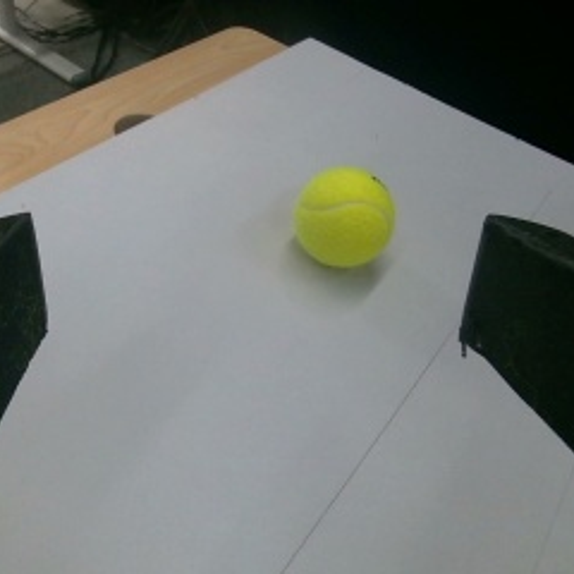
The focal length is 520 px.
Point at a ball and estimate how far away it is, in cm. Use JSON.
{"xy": [343, 216], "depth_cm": 32.1}
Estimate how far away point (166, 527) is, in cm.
24.2
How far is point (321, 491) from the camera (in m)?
0.26
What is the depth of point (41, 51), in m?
1.80
